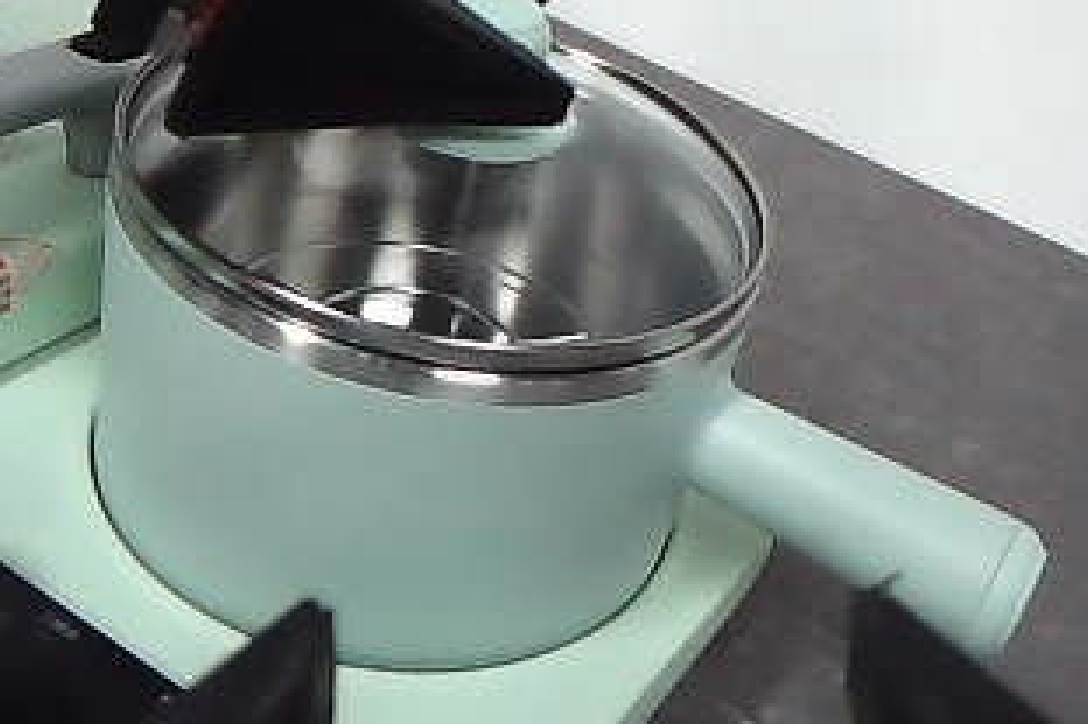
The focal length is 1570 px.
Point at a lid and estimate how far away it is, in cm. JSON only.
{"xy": [655, 215], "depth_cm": 41.0}
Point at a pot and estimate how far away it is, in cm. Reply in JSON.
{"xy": [414, 365], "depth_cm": 31.6}
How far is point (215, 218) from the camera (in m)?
0.369
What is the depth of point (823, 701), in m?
0.461
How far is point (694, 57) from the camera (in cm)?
81.0
